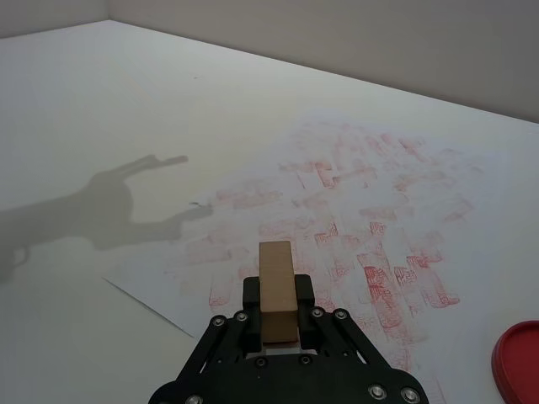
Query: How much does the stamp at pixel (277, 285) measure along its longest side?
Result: Approx. 52mm
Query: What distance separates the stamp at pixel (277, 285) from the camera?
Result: Approx. 163mm
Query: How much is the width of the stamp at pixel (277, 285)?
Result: Approx. 18mm
